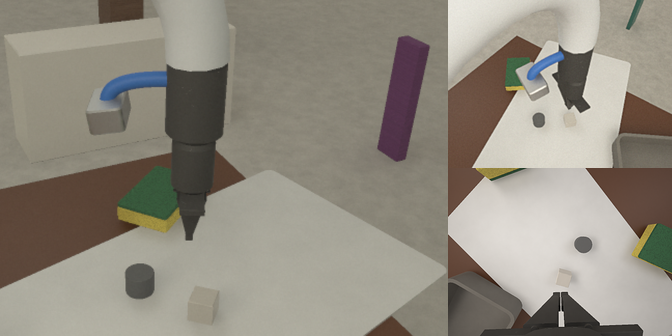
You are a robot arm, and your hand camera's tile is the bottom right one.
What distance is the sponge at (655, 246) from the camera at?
It's roughly 201 millimeters from the lens.

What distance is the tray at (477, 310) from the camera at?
It's roughly 258 millimeters from the lens.

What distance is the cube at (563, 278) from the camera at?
It's roughly 214 millimeters from the lens.

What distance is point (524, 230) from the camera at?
It's roughly 228 millimeters from the lens.

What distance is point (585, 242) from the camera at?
It's roughly 203 millimeters from the lens.

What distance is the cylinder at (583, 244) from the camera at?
It's roughly 204 millimeters from the lens.

